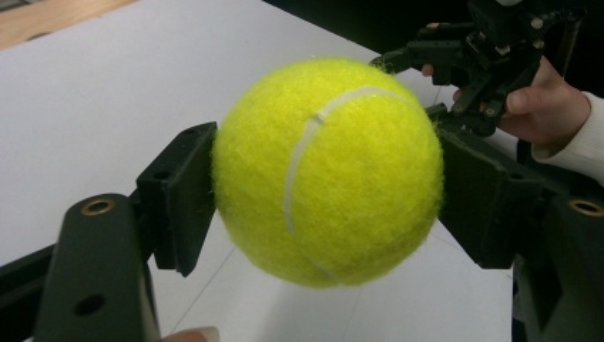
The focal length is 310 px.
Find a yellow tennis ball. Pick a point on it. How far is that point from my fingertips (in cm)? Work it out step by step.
Where the fingertips would meet: pixel (315, 157), depth ≈ 10.8 cm
Yellow tennis ball: pixel (328, 171), depth ≈ 7.7 cm
Ahead = object depth - fingertip depth = 7.7 - 10.8 = -3.1 cm
Right of the fingertips ≈ 0.2 cm
Down from the fingertips ≈ 0.5 cm
Straight-line distance = √(ahead² + right² + down²) = √((-3.1)² + 0.2² + 0.5²) = 3.1 cm
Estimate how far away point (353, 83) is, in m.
0.083
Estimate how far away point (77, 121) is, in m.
0.259
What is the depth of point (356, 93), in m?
0.080
